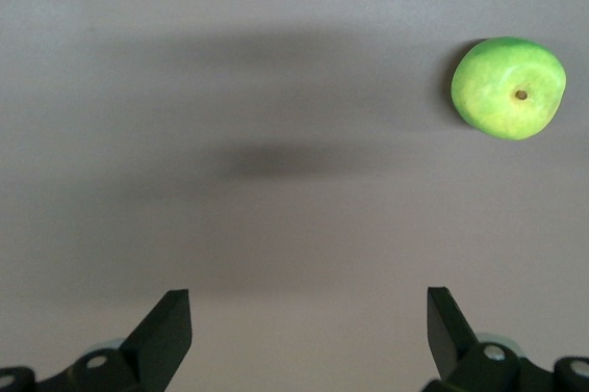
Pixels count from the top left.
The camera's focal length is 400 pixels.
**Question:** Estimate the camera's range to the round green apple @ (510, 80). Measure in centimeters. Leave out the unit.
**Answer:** 29.4

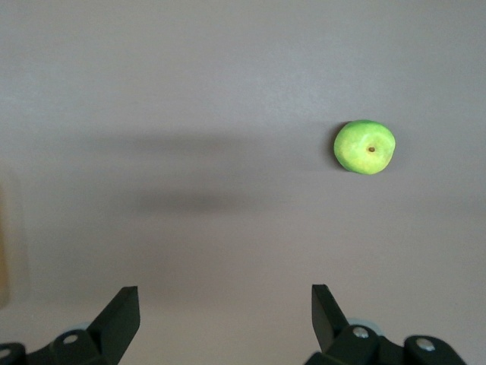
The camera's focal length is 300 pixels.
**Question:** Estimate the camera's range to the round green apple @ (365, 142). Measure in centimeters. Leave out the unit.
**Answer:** 40.8

